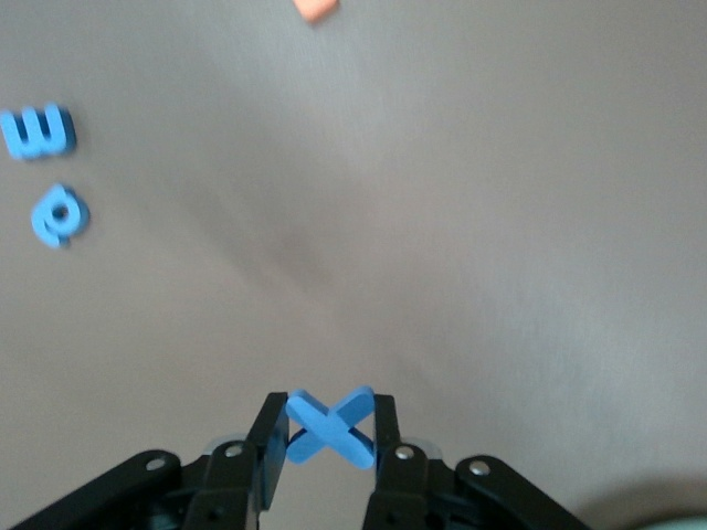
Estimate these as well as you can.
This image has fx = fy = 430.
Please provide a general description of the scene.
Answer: A black two-fingered gripper is positioned above a plain grey surface, with a blue X-shaped piece between its fingertips. Two other blue letter-shaped pieces lie towards the left, and part of an orange object is visible at the top edge. A pale, rounded object is partly visible in the bottom right corner.
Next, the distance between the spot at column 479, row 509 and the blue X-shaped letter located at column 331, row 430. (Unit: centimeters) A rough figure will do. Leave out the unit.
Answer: 7
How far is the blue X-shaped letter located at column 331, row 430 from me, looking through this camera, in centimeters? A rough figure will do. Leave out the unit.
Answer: 15
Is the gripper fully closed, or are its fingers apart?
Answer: The gripper's fingers are apart, so it is not fully closed.
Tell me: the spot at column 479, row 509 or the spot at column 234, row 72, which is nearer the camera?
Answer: spot at column 479, row 509
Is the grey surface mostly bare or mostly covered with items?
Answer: Mostly bare
